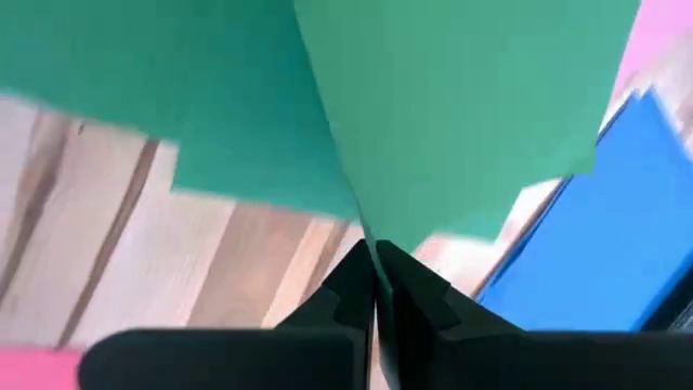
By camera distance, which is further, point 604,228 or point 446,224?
point 604,228

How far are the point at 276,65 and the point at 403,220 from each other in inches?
4.77

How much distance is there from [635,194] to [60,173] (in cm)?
42.2

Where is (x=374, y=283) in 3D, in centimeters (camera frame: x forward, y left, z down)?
(7.9, -0.7, 1.9)

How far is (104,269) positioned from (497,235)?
0.256 metres

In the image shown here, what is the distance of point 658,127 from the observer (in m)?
0.290

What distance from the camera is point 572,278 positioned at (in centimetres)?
34.0

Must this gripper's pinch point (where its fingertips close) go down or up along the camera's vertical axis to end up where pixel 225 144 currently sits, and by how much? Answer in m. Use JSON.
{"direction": "up", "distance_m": 0.043}

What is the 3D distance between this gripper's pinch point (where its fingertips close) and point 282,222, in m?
0.099

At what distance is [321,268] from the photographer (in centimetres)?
22.1

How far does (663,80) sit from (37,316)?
432 mm

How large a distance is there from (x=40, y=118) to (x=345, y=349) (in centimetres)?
16.5

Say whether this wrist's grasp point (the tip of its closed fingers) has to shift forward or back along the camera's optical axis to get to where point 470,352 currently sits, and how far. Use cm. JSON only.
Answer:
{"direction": "back", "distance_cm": 6.3}

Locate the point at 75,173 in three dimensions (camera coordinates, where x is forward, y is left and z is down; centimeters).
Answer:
(15.0, 11.6, -1.0)

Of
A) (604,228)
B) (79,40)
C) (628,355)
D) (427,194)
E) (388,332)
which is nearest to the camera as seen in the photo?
(628,355)

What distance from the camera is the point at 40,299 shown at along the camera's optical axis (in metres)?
0.165

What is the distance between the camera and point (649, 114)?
0.915 feet

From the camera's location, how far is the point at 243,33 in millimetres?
150

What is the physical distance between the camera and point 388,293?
3.35 inches

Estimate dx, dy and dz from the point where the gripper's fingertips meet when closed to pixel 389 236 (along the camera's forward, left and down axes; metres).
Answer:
(0.118, -0.018, 0.008)

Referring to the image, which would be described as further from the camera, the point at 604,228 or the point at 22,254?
the point at 604,228

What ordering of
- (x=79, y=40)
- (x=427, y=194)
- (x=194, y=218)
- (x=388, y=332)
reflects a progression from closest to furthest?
(x=388, y=332), (x=79, y=40), (x=194, y=218), (x=427, y=194)

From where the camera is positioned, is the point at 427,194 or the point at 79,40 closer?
the point at 79,40

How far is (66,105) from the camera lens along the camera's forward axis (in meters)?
0.138

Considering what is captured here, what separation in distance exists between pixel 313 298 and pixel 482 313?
30 mm

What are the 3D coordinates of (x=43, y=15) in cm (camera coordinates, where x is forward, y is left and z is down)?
(12.5, 10.8, -6.5)

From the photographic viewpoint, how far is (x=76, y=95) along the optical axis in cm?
13.8
